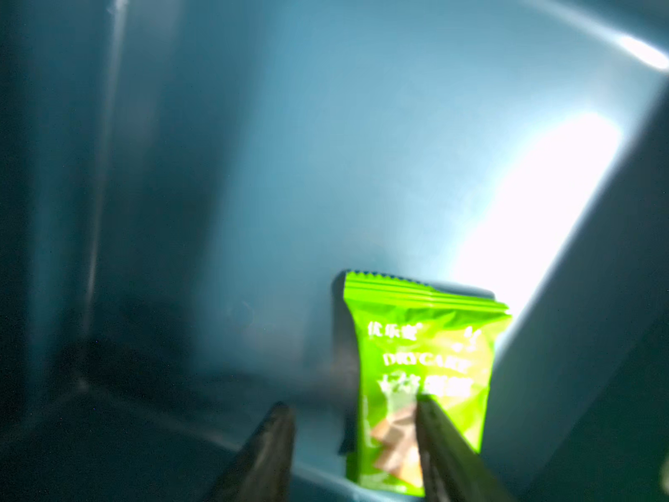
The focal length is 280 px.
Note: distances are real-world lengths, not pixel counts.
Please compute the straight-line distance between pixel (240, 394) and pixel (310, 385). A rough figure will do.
30 mm
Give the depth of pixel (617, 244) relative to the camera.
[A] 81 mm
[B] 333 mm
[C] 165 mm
[A]
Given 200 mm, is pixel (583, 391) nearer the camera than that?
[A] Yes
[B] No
[A]
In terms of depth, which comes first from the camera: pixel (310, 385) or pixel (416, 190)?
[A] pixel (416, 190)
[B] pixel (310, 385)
[A]
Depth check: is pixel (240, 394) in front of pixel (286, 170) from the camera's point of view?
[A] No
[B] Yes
[A]
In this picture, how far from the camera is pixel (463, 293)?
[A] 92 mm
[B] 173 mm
[A]
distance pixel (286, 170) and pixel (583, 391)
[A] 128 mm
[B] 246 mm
[A]
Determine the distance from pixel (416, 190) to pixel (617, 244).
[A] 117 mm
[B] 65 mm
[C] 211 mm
[B]
